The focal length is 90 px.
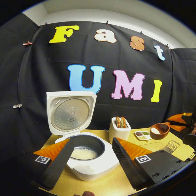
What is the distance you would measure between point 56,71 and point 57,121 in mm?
556

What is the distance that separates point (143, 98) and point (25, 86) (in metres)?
1.220

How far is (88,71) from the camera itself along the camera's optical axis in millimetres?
735

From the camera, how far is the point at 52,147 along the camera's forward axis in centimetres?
9.5

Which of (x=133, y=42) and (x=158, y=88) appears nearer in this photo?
(x=133, y=42)

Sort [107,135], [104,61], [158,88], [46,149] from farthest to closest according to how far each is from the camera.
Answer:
1. [158,88]
2. [104,61]
3. [107,135]
4. [46,149]

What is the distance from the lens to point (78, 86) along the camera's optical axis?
74.0cm

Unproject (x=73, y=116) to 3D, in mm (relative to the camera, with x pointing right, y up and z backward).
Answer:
(-115, -99, -397)

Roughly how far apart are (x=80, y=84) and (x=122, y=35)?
2.672ft

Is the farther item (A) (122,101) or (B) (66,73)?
(A) (122,101)

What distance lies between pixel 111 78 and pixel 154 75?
0.571 m

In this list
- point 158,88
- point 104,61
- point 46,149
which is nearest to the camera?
point 46,149

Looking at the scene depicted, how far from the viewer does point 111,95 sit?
798mm

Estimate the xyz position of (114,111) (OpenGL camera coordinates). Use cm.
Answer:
(15.6, -14.5, -81.4)

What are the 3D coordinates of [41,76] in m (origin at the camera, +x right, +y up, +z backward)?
(-0.520, 0.227, -0.661)

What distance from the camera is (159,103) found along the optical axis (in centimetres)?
90.0

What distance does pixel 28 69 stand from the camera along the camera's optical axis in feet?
2.010

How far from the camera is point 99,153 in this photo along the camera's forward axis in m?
0.372

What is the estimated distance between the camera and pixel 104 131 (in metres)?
0.750

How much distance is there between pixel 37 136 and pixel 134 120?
3.565ft

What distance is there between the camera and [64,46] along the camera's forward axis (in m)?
0.659

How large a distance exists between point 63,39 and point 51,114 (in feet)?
2.711

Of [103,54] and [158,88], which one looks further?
[158,88]
